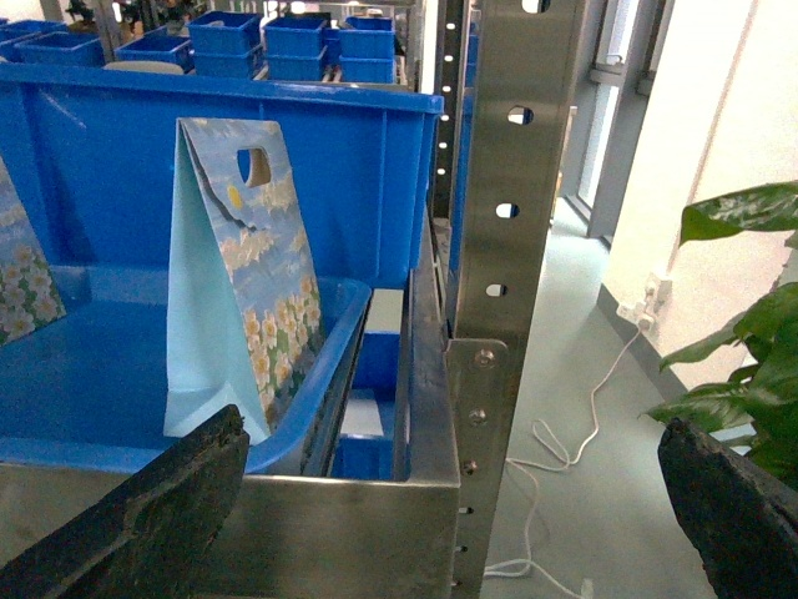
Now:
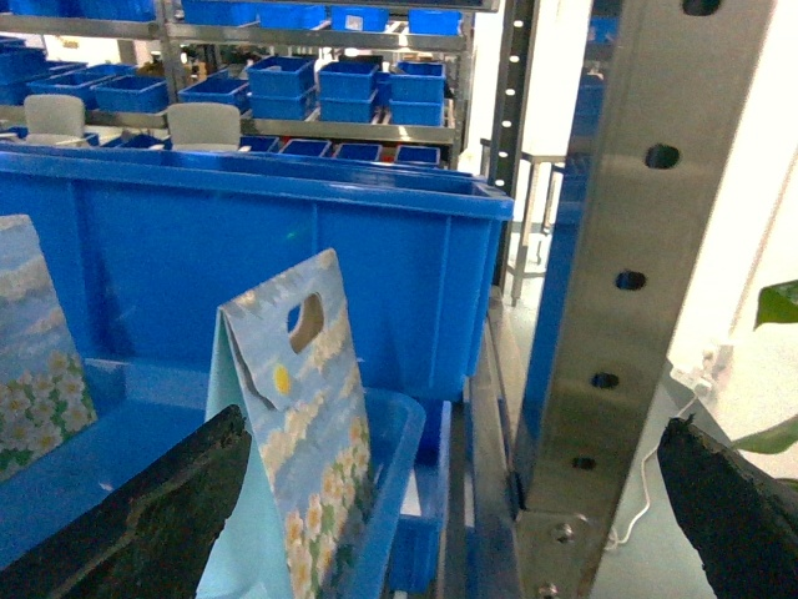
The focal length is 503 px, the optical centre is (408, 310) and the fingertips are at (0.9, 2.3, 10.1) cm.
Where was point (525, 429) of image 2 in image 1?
[451, 274]
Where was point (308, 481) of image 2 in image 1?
[263, 297]
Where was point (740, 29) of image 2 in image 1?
out of view
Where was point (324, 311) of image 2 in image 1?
[271, 168]
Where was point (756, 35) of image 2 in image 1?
out of view
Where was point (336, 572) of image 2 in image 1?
[292, 386]
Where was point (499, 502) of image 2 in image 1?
[433, 343]
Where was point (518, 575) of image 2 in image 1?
[450, 400]
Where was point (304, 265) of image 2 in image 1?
[251, 122]
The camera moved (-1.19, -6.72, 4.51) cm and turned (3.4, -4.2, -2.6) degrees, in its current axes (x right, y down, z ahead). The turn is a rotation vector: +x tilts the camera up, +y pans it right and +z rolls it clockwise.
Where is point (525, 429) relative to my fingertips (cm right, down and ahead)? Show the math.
In image 1: (451, 274)
Lens distortion: small
With the camera's turn undone = (451, 274) rotated by (-3.4, 4.2, 2.6) degrees = (489, 307)
Shift in y = 307 - 429 = -122 px
Pixels from centre = 307 - 310 = -3 px
Depth = (focal length * move down - pixels from centre * move ahead) / shift = (503 * (-6.72) - (-3) * 4.51) / (-122) = (-3380.16 - (-13.53)) / (-122) = -3366.63 / (-122) = 27.6 cm
Right of the camera = (x - centre x) * depth / focal length = (525 - 408) * 27.6 / 503 = 6.4 cm
Down from the camera = (y - centre y) * depth / focal length = (429 - 310) * 27.6 / 503 = 6.5 cm
Offset = (right, down, depth) - fingertips = (6.4, 6.5, 27.6) - (0.9, 2.3, 10.1) = (5.5, 4.2, 17.5) cm
Between the fingers? no
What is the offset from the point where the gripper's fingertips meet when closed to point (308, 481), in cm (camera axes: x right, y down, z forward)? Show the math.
In image 1: (263, 297)
Lens distortion: small
With the camera's turn undone = (263, 297) rotated by (-3.4, 4.2, 2.6) degrees = (302, 321)
Shift in y = 321 - 481 = -160 px
Pixels from centre = 321 - 310 = 11 px
Depth = (focal length * move down - pixels from centre * move ahead) / shift = (503 * (-6.72) - 11 * 4.51) / (-160) = (-3380.16 - 49.61) / (-160) = -3429.77 / (-160) = 21.4 cm
Right of the camera = (x - centre x) * depth / focal length = (308 - 408) * 21.4 / 503 = -4.3 cm
Down from the camera = (y - centre y) * depth / focal length = (481 - 310) * 21.4 / 503 = 7.3 cm
Offset = (right, down, depth) - fingertips = (-4.3, 7.3, 21.4) - (0.9, 2.3, 10.1) = (-5.2, 5.0, 11.3) cm
Between the fingers? no
